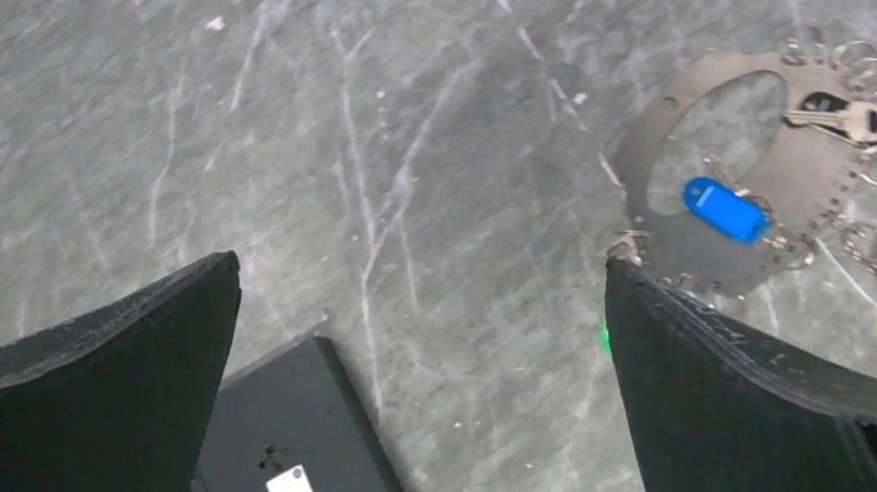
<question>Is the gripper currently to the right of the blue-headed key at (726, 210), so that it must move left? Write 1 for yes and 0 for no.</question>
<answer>0</answer>
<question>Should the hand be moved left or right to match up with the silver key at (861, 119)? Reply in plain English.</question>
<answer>Horizontally, the silver key at (861, 119) is offset from the gripper to the right.</answer>
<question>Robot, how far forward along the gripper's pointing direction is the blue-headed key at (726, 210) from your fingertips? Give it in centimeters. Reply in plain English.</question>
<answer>Depth-wise, along the approach, the blue-headed key at (726, 210) lies in front of the fingers by 13.9 cm.</answer>
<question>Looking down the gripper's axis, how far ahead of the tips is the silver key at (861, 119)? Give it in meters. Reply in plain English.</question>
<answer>The silver key at (861, 119) lies ahead of the gripper tips, along the gripper axis, by 0.188 m.</answer>
